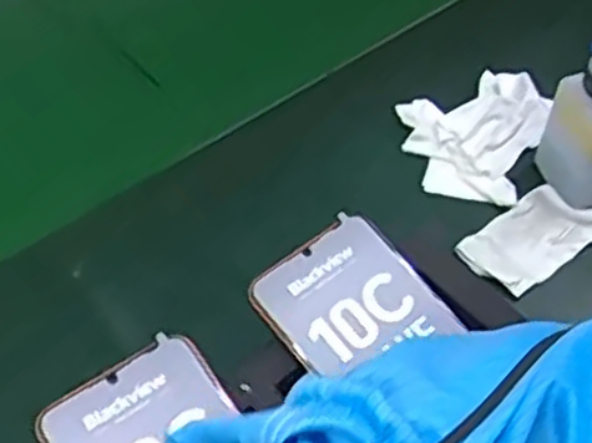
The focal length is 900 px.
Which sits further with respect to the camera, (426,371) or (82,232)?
(82,232)

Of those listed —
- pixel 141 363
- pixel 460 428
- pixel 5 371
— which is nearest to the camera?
pixel 460 428

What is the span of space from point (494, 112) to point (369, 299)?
0.211 metres

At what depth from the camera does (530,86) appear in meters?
0.601

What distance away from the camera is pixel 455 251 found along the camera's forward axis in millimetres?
548

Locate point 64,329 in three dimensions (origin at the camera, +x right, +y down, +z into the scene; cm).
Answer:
(-13.5, 6.3, 54.1)

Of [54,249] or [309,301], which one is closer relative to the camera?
[309,301]

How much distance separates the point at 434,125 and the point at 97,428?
0.303 metres

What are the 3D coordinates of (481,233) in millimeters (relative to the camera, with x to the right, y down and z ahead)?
(115, 7, 550)

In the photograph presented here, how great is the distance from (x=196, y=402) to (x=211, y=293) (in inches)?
4.97

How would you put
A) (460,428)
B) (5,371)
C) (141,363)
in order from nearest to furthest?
(460,428)
(141,363)
(5,371)

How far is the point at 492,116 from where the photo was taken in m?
0.597

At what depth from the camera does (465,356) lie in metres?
0.367

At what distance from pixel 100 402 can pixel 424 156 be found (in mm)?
279

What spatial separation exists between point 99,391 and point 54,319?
5.44 inches

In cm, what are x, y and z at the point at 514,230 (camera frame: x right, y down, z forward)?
(13.6, 0.6, 55.3)

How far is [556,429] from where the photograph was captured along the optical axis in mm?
334

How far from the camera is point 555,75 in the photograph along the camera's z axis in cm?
121.9

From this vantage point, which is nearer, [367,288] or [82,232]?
[367,288]

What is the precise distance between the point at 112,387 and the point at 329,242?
12.8 cm

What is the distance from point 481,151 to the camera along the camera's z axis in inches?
23.09

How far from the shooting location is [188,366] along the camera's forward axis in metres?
0.425

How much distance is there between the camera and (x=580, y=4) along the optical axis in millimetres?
1032
